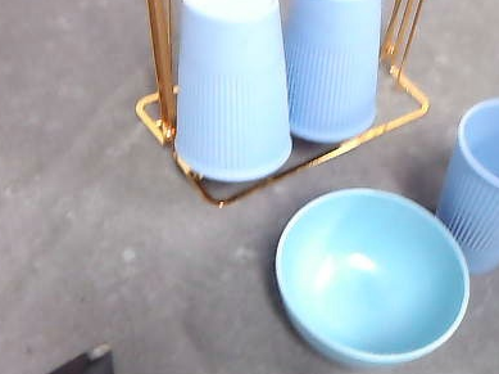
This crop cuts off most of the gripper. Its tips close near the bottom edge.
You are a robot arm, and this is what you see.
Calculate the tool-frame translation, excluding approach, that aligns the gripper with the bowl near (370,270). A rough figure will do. 3 centimetres to the right / 11 centimetres down
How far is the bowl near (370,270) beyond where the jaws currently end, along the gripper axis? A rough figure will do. about 26 centimetres
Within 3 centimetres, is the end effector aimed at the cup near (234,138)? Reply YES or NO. NO
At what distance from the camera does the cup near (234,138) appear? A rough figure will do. about 37 centimetres
